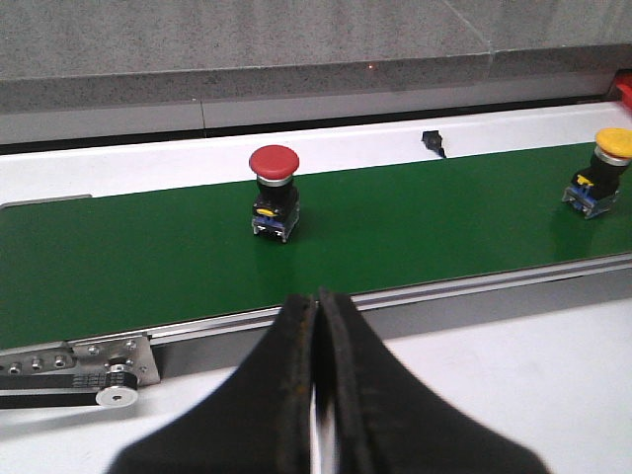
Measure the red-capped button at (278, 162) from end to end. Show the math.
True span ≈ 3.7 cm
Edge pixels: (249, 162), (298, 162)
Span in pixels = 298 − 249 = 49 px
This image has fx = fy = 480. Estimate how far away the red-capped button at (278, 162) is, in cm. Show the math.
Distance = focal length × true span ÷ span in pixels = 480 × 3.7 ÷ 49 = 36.2 cm
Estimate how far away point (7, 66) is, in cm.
54.9
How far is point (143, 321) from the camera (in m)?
0.345
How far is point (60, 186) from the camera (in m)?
0.551
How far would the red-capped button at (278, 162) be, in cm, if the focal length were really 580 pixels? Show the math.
Distance = focal length × true span ÷ span in pixels = 580 × 3.7 ÷ 49 = 43.8 cm
